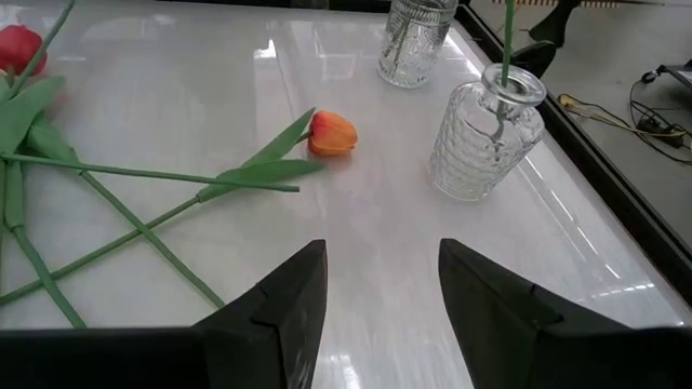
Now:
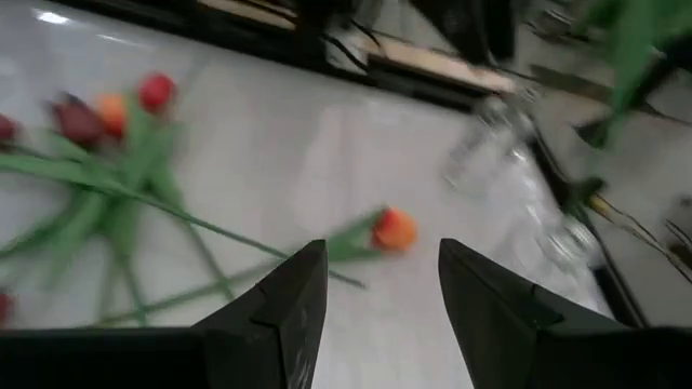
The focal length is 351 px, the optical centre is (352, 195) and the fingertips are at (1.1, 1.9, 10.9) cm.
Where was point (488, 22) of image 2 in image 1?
out of view
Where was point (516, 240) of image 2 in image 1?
[460, 109]
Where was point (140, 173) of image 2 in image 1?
[12, 134]
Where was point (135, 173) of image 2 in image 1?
[7, 135]
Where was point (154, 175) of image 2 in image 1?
[32, 132]
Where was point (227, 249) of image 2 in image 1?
[139, 192]
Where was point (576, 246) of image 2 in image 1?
[520, 91]
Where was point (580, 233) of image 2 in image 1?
[522, 79]
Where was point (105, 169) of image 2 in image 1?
out of view
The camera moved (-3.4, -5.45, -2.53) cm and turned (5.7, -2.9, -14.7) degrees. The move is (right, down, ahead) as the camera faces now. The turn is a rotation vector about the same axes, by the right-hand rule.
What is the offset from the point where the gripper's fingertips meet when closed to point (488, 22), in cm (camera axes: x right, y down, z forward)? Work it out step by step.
In image 1: out of view, so can't triangulate
Estimated depth ≈ 26.6 cm
Right of the camera ≈ 10.4 cm
Down from the camera ≈ -13.3 cm
Offset = (right, down, depth) - fingertips = (10.4, -13.3, 26.6) - (1.1, 1.9, 10.9) = (9.3, -15.2, 15.7) cm
Is that point where the fingertips would close? no
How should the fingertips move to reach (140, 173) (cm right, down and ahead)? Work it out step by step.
In image 1: (12, 134)
Lens distortion: small
Without the rotation = (12, 134) rotated by (-5.7, 2.9, 14.7) degrees = (72, 95)
Shift in y = 95 - 173 = -78 px
Pixels from centre = 95 - 195 = -100 px
Depth = (focal length * move down - pixels from centre * move ahead) / shift = (351 * (-5.45) - (-100) * (-2.53)) / (-78) = (-1912.95 - 253) / (-78) = -2165.95 / (-78) = 27.8 cm
Right of the camera ≈ -17.1 cm
Down from the camera ≈ -1.8 cm
Offset = (right, down, depth) - fingertips = (-17.1, -1.8, 27.8) - (1.1, 1.9, 10.9) = (-18.2, -3.7, 16.9) cm
Is that point where the fingertips would close? no
